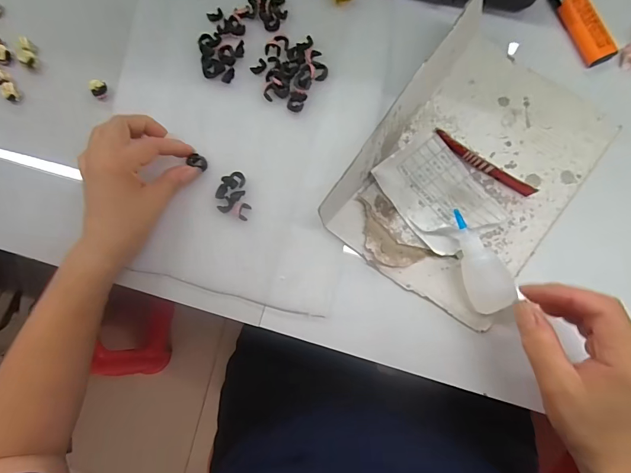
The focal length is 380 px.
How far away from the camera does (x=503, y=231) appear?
36.2cm

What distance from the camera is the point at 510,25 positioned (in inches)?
16.08

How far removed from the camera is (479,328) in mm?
341

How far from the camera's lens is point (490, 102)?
0.387 metres

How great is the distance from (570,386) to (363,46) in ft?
1.094

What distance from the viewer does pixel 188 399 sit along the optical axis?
3.653 feet

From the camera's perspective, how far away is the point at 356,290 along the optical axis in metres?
0.349

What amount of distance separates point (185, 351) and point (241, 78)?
941mm

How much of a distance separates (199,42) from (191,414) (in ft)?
3.506

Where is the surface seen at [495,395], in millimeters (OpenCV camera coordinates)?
(150, 135, 330)

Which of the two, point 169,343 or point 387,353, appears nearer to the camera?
point 387,353

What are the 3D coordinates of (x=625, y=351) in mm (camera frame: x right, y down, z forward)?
(191, 73, 254)

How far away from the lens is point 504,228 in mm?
362

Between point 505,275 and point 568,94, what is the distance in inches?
7.57

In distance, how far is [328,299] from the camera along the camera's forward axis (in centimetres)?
34.6

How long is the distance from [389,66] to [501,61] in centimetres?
10.5

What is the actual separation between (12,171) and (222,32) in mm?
251

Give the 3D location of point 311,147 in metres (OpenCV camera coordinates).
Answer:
(-0.006, -0.083, 0.370)

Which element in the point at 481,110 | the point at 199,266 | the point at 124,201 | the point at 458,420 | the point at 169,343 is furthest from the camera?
the point at 169,343

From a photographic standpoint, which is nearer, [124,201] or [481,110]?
[124,201]

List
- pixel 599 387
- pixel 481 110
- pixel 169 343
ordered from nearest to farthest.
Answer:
pixel 599 387 < pixel 481 110 < pixel 169 343

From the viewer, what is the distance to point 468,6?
36.3 cm

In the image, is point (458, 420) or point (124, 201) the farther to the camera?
point (458, 420)
